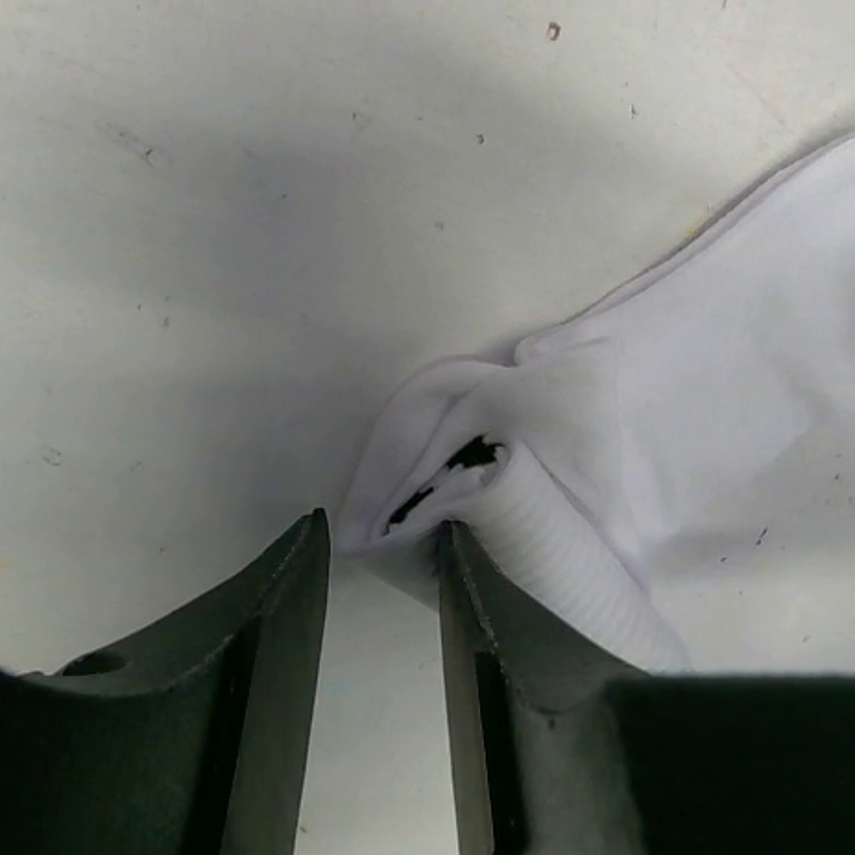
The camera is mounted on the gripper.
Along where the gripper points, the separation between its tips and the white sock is 3 inches.
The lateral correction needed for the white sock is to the right.
